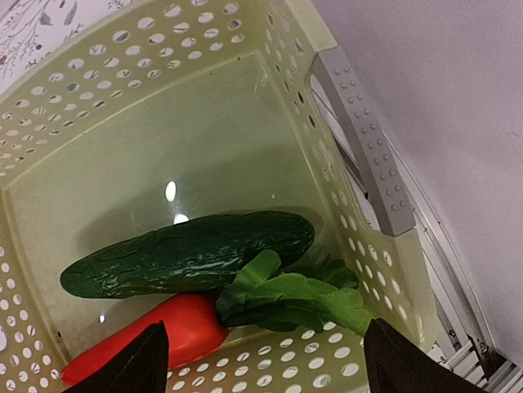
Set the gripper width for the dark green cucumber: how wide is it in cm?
3.8
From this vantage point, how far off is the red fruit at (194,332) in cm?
14.0
